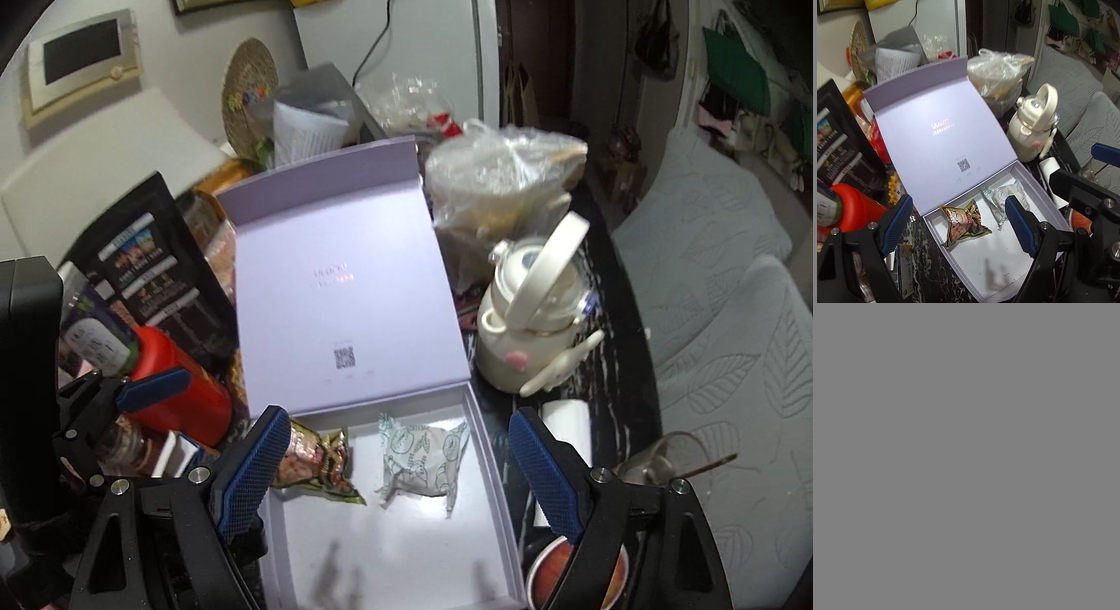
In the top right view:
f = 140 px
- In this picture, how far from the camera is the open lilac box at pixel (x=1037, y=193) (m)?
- 0.274 meters
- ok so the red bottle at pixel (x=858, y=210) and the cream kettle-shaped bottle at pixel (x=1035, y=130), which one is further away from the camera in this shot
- the cream kettle-shaped bottle
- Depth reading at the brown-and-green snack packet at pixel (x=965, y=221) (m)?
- 0.222 meters
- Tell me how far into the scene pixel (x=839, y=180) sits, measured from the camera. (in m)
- 0.173 meters
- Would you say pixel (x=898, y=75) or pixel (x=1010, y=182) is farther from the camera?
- pixel (x=1010, y=182)
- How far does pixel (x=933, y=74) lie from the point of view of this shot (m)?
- 0.256 meters
